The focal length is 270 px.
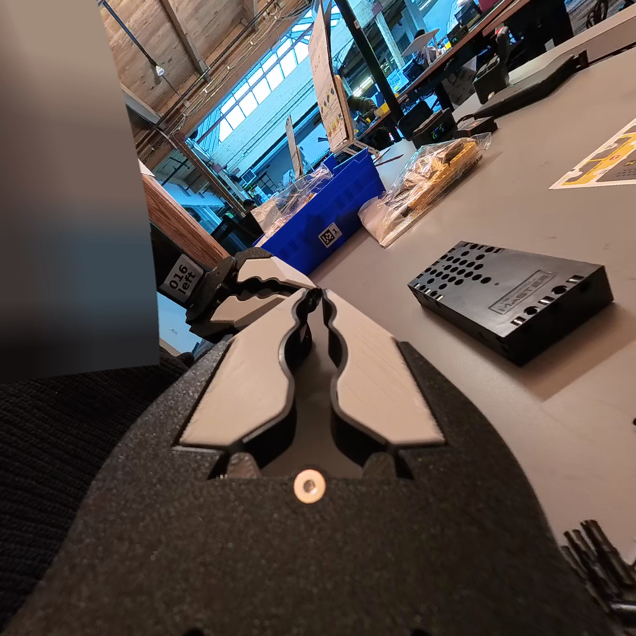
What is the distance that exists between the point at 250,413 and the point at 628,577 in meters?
0.12

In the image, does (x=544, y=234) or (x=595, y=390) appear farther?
(x=544, y=234)

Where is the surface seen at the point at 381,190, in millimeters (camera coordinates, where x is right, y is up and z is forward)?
(121, 243, 507)

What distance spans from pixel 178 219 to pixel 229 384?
1984 millimetres

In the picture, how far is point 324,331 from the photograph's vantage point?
12.64 inches

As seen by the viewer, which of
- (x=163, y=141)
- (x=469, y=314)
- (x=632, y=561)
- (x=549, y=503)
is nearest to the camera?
(x=632, y=561)

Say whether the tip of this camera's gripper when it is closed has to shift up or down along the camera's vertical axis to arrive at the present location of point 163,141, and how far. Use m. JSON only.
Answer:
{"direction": "up", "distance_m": 3.189}

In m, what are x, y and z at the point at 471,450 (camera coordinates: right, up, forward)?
(0.036, -0.031, 0.063)

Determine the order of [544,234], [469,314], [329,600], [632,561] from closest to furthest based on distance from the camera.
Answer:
[329,600], [632,561], [469,314], [544,234]

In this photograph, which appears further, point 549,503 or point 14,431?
point 14,431

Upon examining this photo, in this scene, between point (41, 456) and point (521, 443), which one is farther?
point (41, 456)

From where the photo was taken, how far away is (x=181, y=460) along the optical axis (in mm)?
60

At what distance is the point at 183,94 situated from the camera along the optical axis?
4.46 meters

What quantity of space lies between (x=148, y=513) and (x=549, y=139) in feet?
1.44

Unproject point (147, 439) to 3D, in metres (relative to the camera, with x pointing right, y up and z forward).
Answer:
(-0.041, -0.029, 0.064)

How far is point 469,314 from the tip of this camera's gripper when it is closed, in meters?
0.09

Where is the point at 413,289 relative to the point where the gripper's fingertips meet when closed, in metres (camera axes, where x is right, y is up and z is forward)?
(0.079, 0.009, 0.069)

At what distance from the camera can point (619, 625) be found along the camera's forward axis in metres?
0.07

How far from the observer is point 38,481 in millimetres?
160

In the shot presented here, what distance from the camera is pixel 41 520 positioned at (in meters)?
0.15

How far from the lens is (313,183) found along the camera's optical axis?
0.65 metres

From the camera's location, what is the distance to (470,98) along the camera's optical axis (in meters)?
0.68

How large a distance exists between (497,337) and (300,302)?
10.6 centimetres

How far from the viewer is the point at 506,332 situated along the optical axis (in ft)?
0.44

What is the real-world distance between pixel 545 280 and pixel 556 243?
0.231 feet

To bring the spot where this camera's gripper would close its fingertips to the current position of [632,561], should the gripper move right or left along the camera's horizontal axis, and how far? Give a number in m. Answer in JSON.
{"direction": "right", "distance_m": 0.095}
